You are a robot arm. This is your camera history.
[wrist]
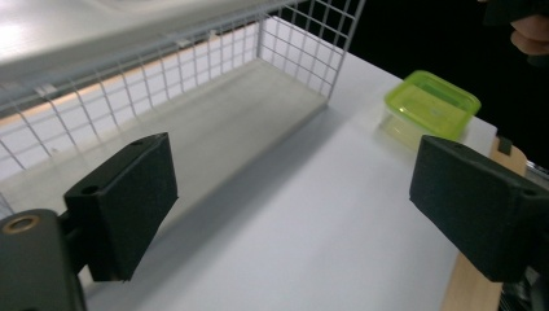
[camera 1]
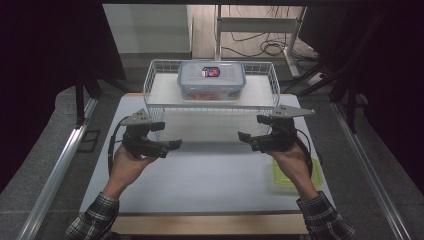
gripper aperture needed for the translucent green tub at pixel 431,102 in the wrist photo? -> 111 millimeters
